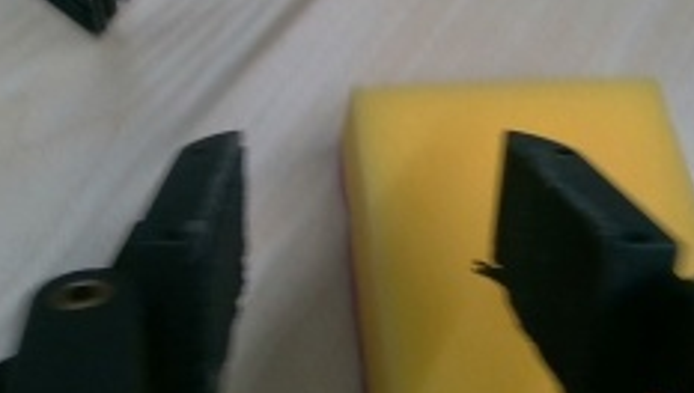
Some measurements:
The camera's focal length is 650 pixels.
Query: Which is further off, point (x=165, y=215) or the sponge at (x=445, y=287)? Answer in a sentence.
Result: The more distant is the sponge at (x=445, y=287).
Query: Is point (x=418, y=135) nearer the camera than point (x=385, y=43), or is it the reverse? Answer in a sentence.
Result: Point (x=418, y=135) is closer to the camera.
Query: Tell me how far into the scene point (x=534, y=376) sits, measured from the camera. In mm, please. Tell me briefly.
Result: Around 102 mm.
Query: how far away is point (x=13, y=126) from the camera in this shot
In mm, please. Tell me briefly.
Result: Somewhere near 151 mm.
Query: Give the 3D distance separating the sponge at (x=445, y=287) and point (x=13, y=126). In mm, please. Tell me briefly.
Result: 109 mm
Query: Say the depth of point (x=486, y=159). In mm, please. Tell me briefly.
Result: Somewhere near 134 mm.
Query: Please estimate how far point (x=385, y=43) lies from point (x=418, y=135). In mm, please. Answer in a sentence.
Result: It comes to 51 mm.
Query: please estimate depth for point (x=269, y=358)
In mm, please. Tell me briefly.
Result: Approximately 143 mm.
